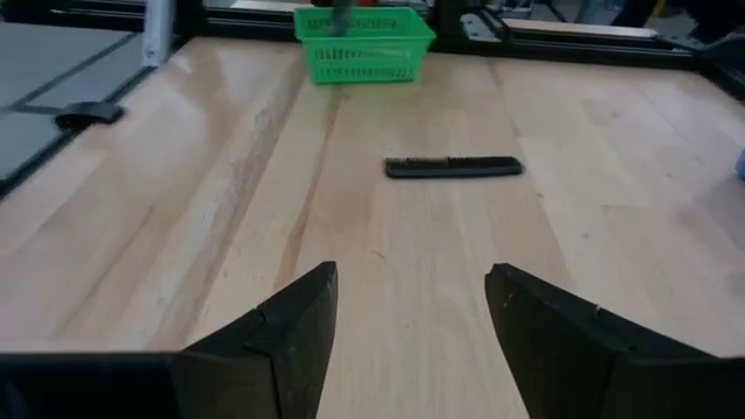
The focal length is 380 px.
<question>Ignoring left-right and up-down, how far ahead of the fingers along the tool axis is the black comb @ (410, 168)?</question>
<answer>22.9 cm</answer>
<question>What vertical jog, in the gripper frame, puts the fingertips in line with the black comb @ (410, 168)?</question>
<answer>2.4 cm down</answer>
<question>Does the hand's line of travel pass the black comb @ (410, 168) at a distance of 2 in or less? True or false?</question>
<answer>true</answer>
